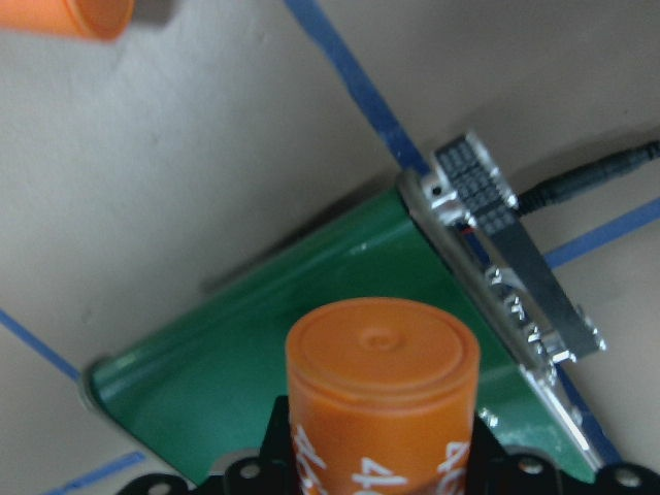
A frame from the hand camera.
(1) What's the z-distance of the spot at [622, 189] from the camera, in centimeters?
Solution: Its depth is about 21 centimeters.
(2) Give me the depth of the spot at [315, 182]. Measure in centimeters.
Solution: Around 21 centimeters.
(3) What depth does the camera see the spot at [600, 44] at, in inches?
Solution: 7 inches, roughly.
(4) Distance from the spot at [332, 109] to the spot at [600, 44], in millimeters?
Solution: That's roughly 104 millimeters.
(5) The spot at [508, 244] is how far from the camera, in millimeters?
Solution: Around 152 millimeters.
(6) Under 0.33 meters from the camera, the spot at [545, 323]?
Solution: yes
